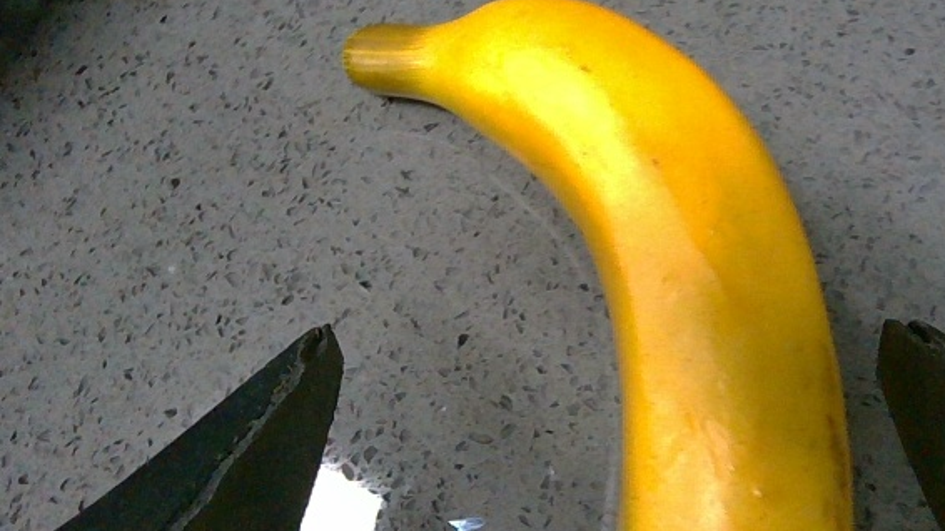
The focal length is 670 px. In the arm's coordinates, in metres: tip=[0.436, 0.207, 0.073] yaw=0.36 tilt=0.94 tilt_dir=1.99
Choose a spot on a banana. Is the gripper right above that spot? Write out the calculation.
Banana: pixel (737, 491)
Spot straight below the gripper: (585, 384)
Error right in the picture ≈ 0.022 m
Error up in the picture ≈ -0.020 m
Picture right, in the arm's axes = (cos(yaw), sin(yaw)) = (cos(0.36), sin(0.36)) = (0.936, 0.352)
Picture up, in the arm's axes = (-sin(yaw), cos(yaw)) = (-0.352, 0.936)
Move = error right × picture right + error up × picture up = 0.022 × (0.936, 0.352) + (-0.020) × (-0.352, 0.936) = (0.028, -0.011) m
Goal = tip + move = (0.436, 0.207) + (0.028, -0.011) = (0.464, 0.196) m
Length of the move = √(0.028² + (-0.011)²) = 0.030 m
Lined up (within 0.02 m)? 0.030 ≥ 0.02, so no
